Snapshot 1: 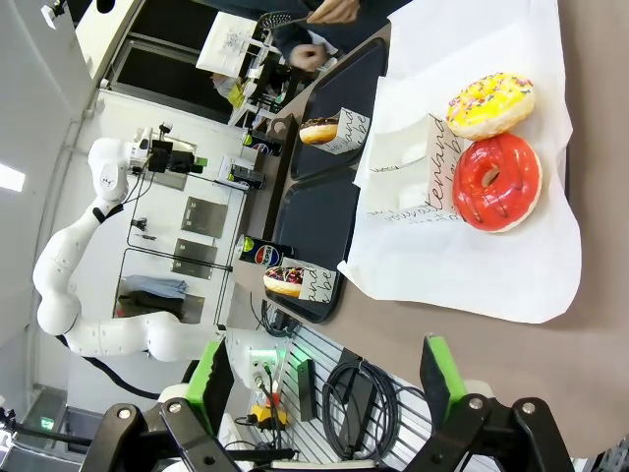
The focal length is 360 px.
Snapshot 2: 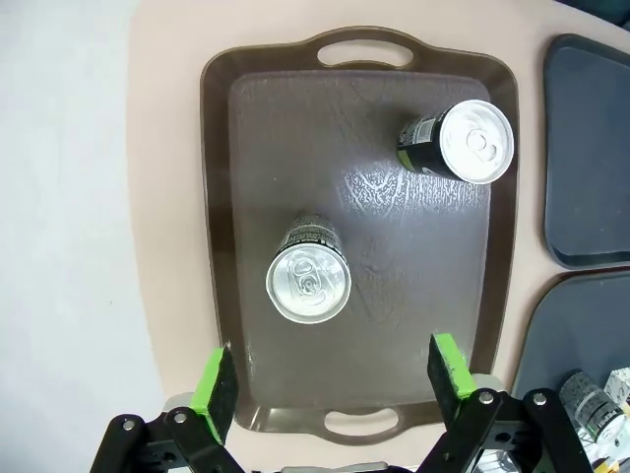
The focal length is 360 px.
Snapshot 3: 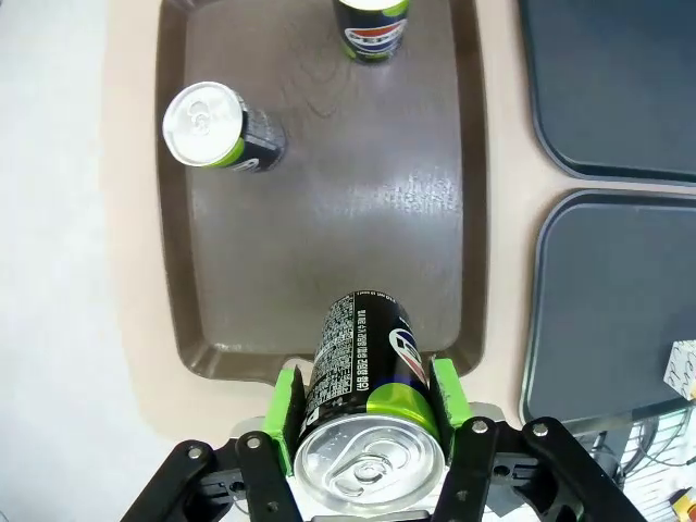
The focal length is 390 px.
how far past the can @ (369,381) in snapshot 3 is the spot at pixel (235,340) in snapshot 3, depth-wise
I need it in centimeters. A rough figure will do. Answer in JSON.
{"value_cm": 25}

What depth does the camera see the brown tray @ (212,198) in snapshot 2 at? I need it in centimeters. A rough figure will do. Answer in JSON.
{"value_cm": 30}

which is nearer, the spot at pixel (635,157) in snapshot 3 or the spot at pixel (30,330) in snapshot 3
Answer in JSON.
{"value": "spot at pixel (635,157) in snapshot 3"}

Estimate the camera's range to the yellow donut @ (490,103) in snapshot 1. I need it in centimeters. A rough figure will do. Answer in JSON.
{"value_cm": 26}

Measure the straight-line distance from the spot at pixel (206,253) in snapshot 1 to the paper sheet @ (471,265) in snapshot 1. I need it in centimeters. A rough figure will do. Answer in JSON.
{"value_cm": 411}

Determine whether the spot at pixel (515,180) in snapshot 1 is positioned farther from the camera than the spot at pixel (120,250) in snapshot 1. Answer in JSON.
{"value": false}

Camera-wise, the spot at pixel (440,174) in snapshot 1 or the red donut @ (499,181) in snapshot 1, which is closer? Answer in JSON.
{"value": "red donut @ (499,181) in snapshot 1"}

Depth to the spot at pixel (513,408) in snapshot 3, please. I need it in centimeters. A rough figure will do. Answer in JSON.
{"value_cm": 37}

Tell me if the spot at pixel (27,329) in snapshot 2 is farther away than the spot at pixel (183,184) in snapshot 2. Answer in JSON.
{"value": true}

